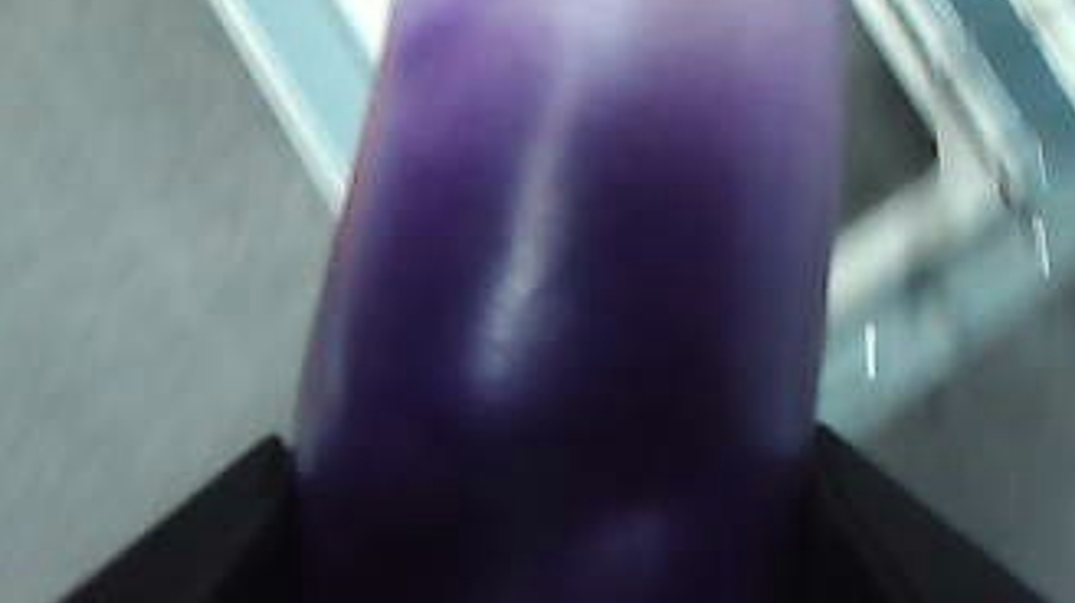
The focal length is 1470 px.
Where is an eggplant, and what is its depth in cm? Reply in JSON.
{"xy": [558, 391], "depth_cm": 9.6}
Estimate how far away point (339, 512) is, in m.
0.101
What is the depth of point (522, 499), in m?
0.095
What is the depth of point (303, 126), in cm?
32.7
